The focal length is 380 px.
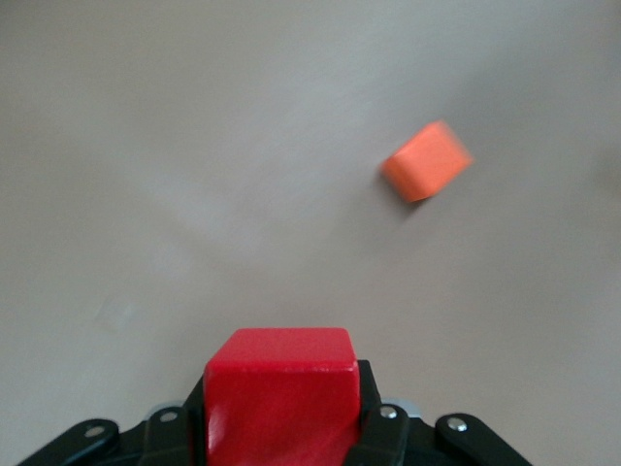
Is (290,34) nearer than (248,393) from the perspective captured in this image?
No

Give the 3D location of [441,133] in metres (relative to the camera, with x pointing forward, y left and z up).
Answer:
(0.324, -0.110, 0.090)

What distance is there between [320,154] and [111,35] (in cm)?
21.6

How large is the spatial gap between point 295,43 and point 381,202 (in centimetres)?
17.1

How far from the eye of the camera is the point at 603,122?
1.278ft

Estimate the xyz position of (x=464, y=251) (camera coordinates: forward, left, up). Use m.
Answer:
(0.371, -0.149, -0.014)

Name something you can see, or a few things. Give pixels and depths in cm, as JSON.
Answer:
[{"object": "red block", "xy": [281, 393], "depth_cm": 12.9}]

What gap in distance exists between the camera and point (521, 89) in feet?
1.25

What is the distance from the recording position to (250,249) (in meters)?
0.35

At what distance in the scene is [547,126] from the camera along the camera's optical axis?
0.38 meters

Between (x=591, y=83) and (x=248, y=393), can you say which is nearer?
(x=248, y=393)

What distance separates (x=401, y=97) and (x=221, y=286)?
0.817 ft

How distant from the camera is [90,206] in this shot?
332 millimetres

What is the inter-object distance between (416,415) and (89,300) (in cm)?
30.6

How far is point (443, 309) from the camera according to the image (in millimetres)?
368

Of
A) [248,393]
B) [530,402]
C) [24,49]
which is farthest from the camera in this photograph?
[530,402]

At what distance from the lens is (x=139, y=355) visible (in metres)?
0.34

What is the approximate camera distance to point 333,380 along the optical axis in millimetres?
130
